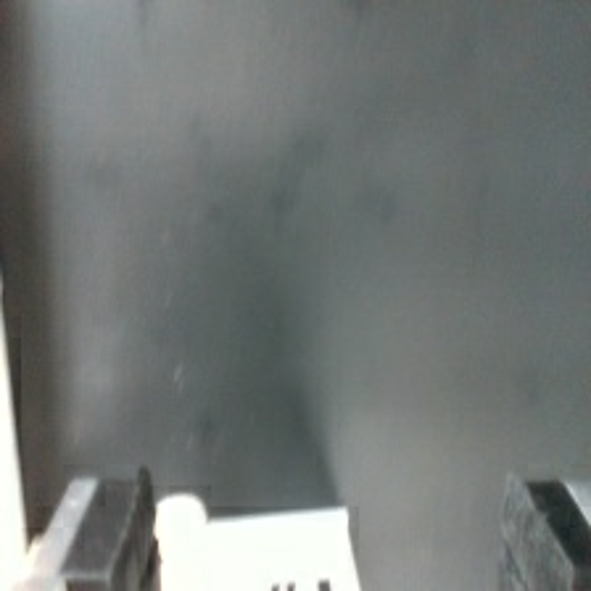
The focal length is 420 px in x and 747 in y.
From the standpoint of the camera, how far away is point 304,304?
14.7 centimetres

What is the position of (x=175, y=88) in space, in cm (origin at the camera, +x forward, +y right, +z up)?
(13.3, -4.0, 3.6)

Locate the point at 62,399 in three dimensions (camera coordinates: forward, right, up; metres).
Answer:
(0.144, -0.082, -0.021)

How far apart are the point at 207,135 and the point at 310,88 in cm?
3.5

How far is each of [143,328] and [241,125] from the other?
5.1 centimetres

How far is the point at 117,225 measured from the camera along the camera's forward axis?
0.451 ft

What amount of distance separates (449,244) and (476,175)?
0.62 inches

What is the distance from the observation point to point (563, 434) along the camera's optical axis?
0.162 m

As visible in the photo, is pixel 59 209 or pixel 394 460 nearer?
pixel 59 209

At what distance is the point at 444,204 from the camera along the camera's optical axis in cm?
14.6

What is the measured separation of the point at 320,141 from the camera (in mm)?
139

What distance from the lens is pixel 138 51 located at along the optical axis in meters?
0.131

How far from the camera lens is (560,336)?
15.6 cm

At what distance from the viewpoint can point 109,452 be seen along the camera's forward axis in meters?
0.148

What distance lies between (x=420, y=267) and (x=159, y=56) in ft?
0.315

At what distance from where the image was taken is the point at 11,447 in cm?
14.3

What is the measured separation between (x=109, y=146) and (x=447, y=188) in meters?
0.113

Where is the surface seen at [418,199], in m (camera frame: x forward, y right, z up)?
(0.145, 0.041, 0.018)

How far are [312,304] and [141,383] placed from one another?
2.43 inches

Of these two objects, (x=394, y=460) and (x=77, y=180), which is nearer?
(x=77, y=180)
